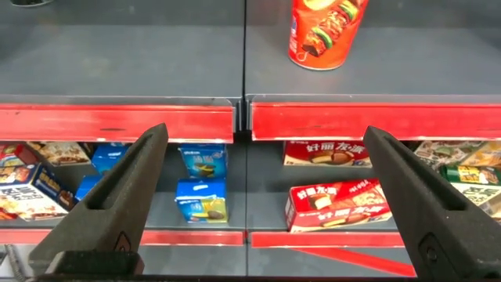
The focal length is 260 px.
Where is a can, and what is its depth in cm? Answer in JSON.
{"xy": [326, 19], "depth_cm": 23.8}
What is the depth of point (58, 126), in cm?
26.4
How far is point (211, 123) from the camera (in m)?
0.261
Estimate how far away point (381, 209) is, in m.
0.519
